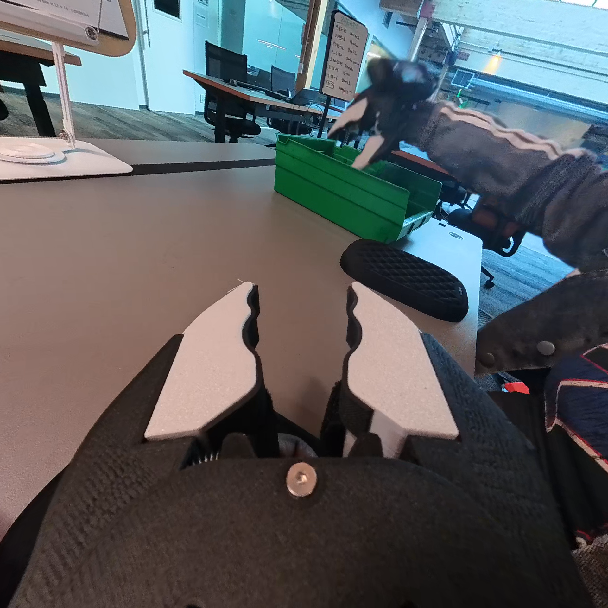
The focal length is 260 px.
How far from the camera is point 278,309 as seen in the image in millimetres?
263

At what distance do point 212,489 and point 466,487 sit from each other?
50 millimetres

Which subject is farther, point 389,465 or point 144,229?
point 144,229

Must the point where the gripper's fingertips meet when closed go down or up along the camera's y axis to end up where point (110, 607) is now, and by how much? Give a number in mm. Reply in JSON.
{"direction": "down", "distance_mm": 53}

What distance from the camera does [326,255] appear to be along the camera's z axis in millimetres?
384

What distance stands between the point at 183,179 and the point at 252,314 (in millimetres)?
474

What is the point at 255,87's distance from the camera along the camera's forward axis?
245.1 cm

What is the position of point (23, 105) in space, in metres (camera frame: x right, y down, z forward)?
(-3.051, -2.161, 2.779)

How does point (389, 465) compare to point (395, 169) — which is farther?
point (395, 169)

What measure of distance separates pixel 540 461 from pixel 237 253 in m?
0.34

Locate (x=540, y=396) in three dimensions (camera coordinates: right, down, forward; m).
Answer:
(0.230, 0.091, 0.249)

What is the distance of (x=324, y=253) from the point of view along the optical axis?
15.13 inches

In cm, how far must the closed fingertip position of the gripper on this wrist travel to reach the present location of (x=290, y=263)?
20.0

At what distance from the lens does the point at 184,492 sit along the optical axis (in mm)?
48

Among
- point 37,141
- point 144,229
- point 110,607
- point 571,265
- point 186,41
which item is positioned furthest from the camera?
point 186,41

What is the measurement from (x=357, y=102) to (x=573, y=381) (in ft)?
1.62

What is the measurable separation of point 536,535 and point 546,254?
187.09 inches

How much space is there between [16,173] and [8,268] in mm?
211

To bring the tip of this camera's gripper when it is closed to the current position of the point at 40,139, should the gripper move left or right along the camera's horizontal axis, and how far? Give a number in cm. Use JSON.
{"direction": "left", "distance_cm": 43.6}

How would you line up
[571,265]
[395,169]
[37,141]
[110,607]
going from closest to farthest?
[110,607]
[571,265]
[37,141]
[395,169]

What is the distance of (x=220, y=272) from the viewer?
0.29 m

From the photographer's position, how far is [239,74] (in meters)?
2.78

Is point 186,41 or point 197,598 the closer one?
point 197,598

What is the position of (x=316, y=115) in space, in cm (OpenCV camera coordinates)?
(13.9, -214.6, 290.3)

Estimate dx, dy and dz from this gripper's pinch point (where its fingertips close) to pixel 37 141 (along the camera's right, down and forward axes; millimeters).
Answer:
(-435, -257, 273)

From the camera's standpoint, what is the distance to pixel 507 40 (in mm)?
4657

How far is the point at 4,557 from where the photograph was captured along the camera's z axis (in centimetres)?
9.6
